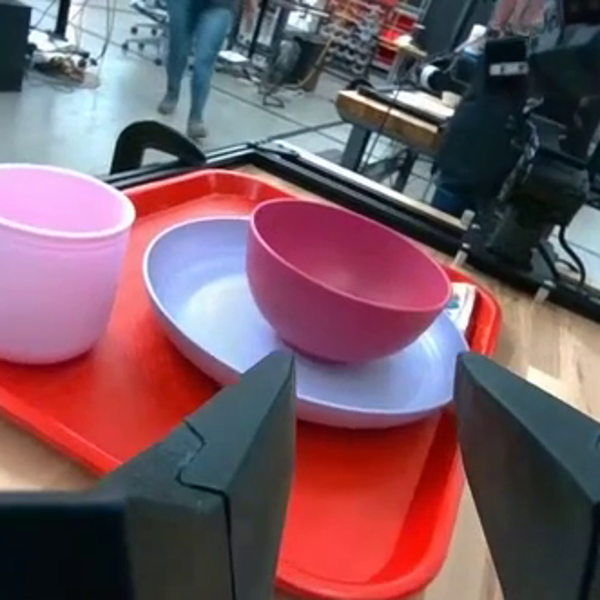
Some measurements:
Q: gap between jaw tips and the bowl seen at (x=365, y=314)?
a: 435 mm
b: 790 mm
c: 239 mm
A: c
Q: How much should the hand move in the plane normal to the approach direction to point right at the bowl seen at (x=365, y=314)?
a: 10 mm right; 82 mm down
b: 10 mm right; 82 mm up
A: a
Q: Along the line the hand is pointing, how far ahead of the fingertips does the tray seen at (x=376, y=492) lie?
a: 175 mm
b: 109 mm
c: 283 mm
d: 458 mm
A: a
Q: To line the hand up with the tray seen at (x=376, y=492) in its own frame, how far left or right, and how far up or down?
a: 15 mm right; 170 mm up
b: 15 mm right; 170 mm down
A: b
